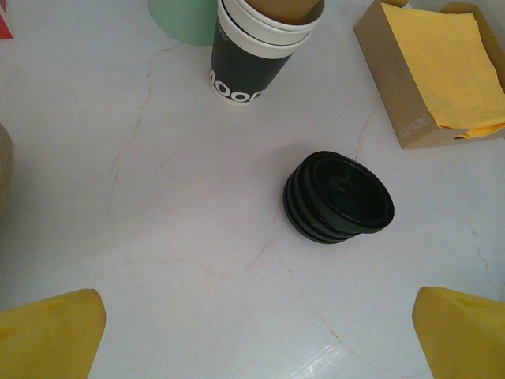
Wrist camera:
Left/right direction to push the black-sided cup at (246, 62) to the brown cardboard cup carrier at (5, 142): left.
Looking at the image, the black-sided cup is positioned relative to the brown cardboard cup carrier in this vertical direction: up.
